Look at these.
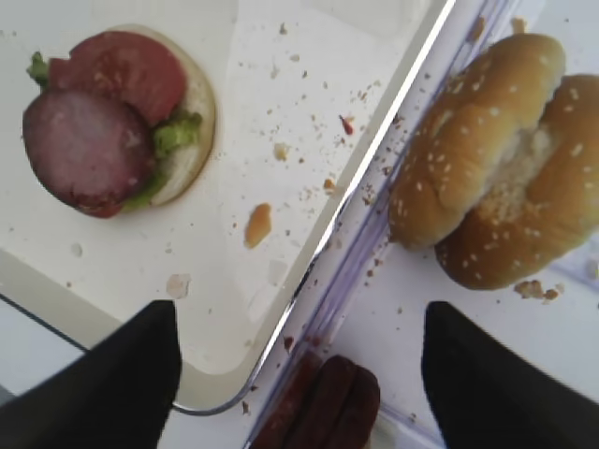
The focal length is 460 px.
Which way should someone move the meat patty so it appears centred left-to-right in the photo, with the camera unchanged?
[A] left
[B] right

B

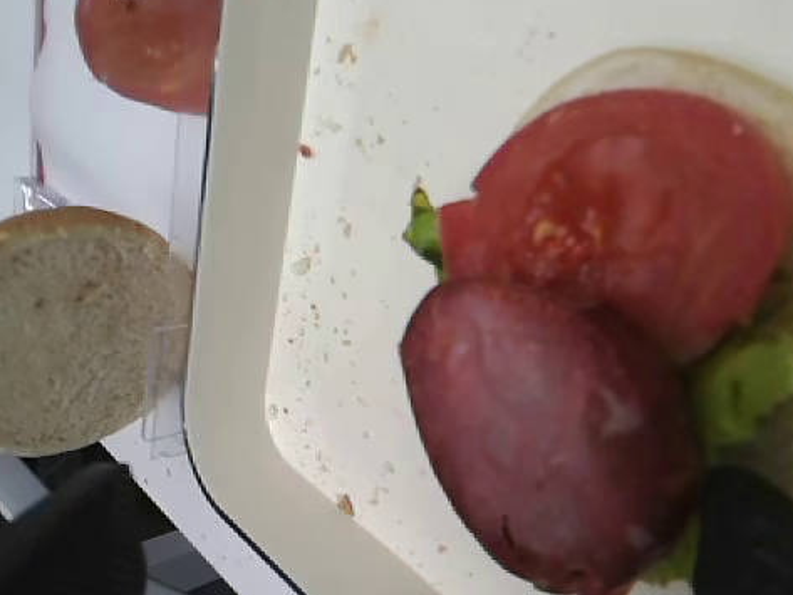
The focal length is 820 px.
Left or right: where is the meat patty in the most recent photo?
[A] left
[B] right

B

